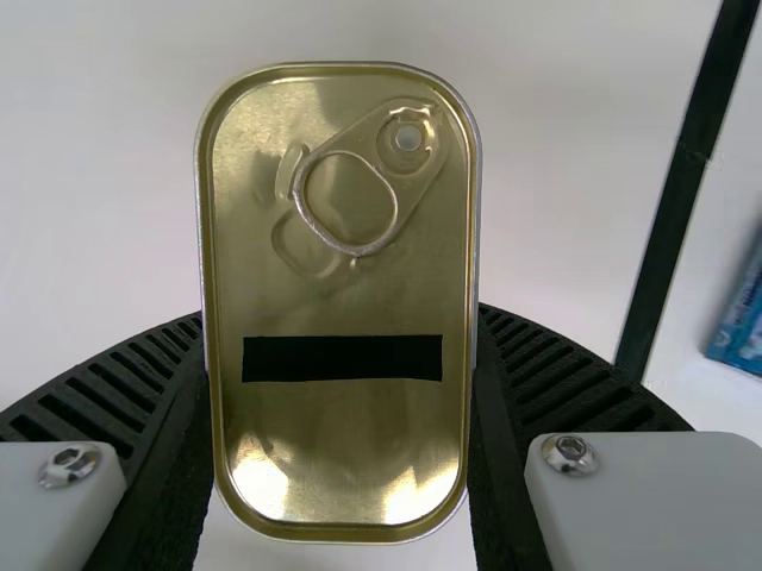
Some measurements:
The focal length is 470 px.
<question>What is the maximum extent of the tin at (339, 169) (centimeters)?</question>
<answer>Approx. 10 cm.</answer>
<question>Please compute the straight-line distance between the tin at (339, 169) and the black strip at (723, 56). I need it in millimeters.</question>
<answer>Approx. 258 mm.</answer>
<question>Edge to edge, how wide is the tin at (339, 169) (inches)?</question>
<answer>Approx. 2 in.</answer>
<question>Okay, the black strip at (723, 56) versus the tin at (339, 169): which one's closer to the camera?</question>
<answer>The tin.</answer>
